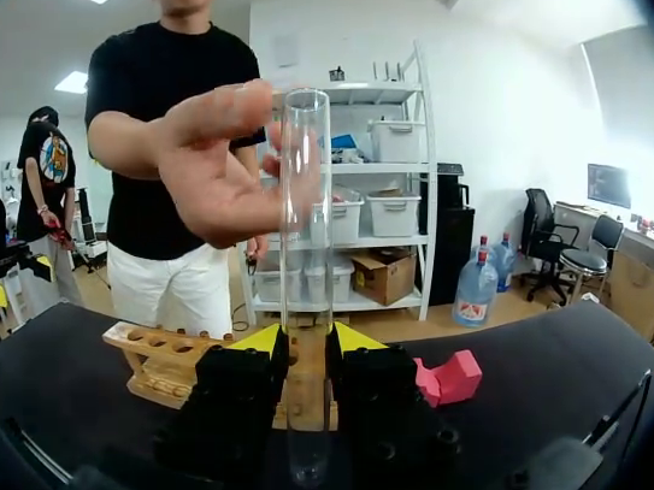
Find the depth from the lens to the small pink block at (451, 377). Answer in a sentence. Relative to the camera, the small pink block at (451, 377) sits at a depth of 8 inches.
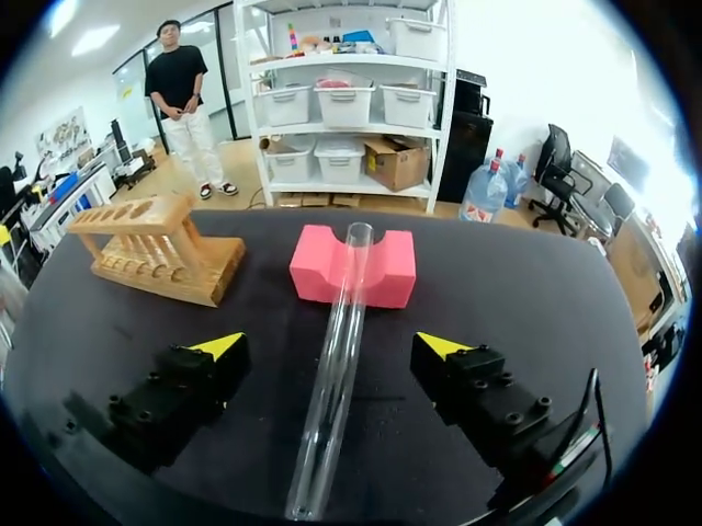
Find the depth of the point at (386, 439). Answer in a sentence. Relative to the camera, the point at (386, 439) sits at a depth of 4 inches.
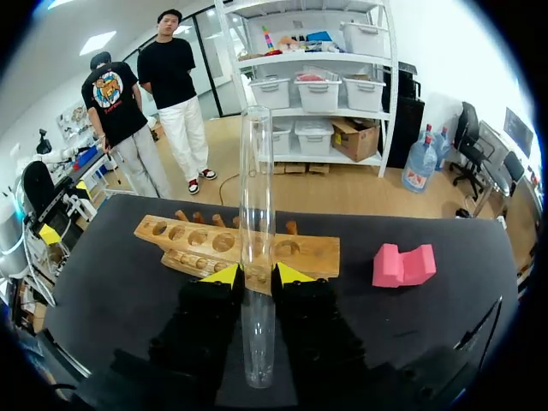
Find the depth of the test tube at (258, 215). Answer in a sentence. Relative to the camera, the test tube at (258, 215) sits at a depth of 4 inches.
